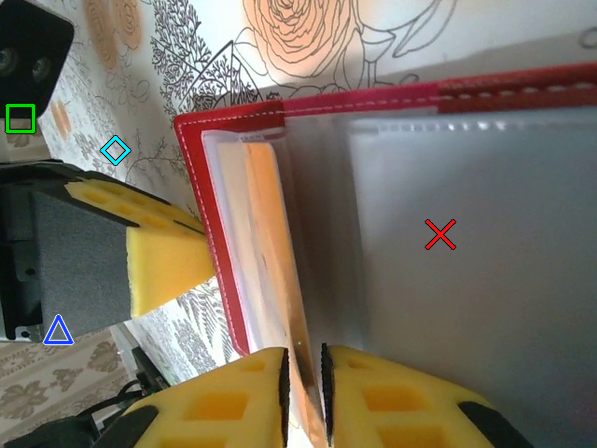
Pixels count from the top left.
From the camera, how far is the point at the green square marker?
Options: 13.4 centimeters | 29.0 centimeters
13.4 centimeters

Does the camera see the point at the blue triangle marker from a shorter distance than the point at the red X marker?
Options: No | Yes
No

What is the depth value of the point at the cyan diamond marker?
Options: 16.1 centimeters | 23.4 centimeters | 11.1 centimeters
23.4 centimeters

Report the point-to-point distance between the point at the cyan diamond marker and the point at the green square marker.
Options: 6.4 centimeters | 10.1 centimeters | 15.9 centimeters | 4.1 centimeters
10.1 centimeters

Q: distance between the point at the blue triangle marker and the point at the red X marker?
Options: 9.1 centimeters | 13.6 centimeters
13.6 centimeters

